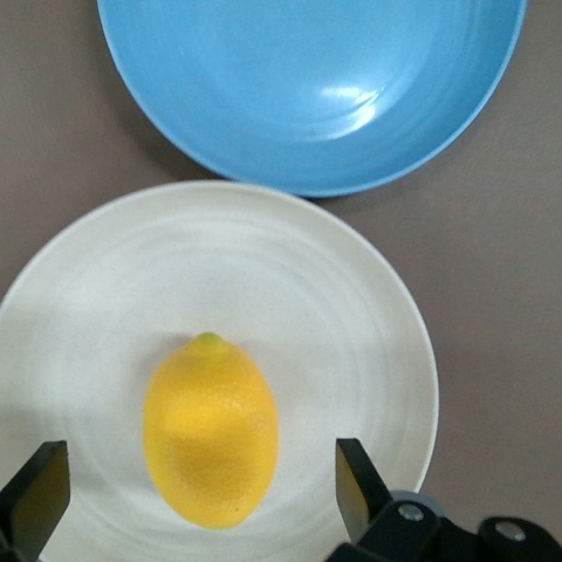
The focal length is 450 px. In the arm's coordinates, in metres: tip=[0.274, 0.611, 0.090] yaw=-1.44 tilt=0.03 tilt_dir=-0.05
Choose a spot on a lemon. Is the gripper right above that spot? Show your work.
Lemon: pixel (210, 431)
Spot straight below the gripper: (205, 422)
Error right in the picture ≈ 0.001 m
Error up in the picture ≈ -0.004 m
Picture right, in the arm's axes = (cos(yaw), sin(yaw)) = (cos(-1.44), sin(-1.44)) = (0.130, -0.991)
Picture up, in the arm's axes = (-sin(yaw), cos(yaw)) = (0.991, 0.130)
Move = error right × picture right + error up × picture up = 0.001 × (0.130, -0.991) + (-0.004) × (0.991, 0.130) = (-0.004, -0.002) m
Goal = tip + move = (0.274, 0.611) + (-0.004, -0.002) = (0.270, 0.609) m
Distance to move = √((-0.004)² + (-0.002)²) = 0.004 m
Lined up (within 0.02 m)? 0.004 < 0.02, so yes
